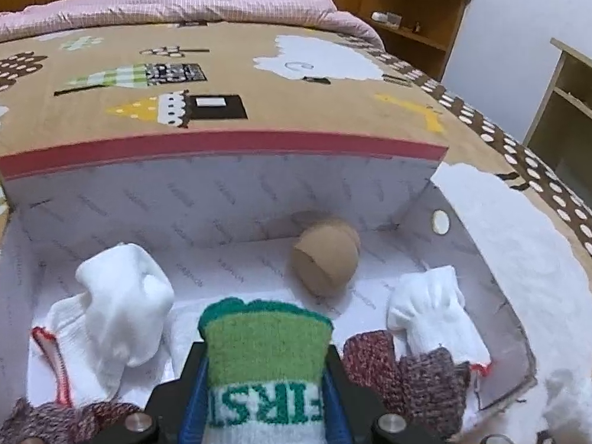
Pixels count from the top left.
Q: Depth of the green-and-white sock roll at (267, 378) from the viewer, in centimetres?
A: 9.6 centimetres.
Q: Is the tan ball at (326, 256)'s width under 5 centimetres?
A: Yes.
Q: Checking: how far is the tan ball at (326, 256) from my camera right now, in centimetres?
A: 20.5 centimetres.
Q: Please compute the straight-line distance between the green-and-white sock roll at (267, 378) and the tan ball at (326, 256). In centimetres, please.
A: 12.0 centimetres.
